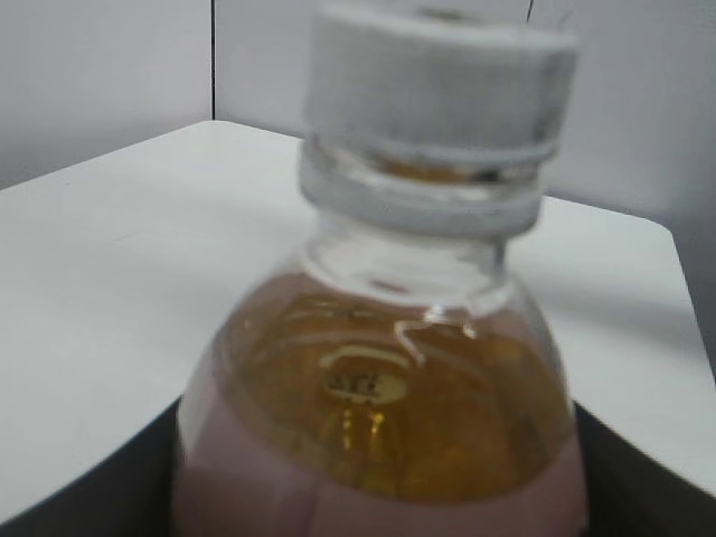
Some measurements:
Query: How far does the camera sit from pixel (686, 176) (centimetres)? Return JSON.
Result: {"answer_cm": 58.5}
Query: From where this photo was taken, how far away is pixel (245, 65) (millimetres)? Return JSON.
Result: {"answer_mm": 709}
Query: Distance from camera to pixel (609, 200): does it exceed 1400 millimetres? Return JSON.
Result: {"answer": false}
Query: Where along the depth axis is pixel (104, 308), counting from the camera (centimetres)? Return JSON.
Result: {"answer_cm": 35.7}
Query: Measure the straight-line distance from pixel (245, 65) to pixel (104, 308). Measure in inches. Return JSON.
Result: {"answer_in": 17.6}
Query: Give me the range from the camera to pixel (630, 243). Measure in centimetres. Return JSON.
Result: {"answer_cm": 54.5}
